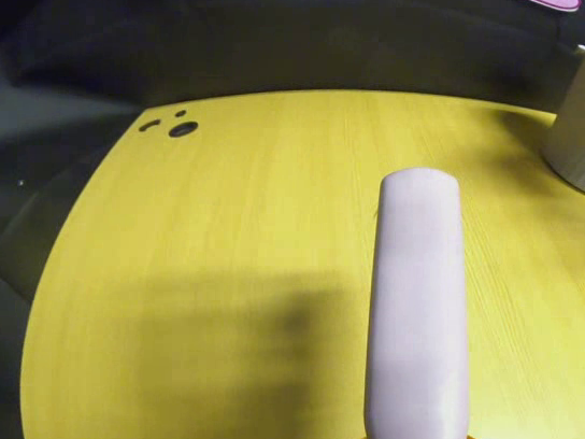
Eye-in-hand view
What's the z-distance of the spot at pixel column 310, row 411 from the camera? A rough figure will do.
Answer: Its depth is about 0.23 m.
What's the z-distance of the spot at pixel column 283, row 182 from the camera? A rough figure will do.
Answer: Its depth is about 0.45 m.
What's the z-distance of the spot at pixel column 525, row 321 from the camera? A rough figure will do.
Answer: Its depth is about 0.27 m.
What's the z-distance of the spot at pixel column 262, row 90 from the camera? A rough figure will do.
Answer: Its depth is about 0.65 m.
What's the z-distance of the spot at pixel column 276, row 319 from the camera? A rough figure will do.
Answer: Its depth is about 0.30 m.
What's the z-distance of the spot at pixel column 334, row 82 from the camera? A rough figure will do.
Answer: Its depth is about 0.62 m.
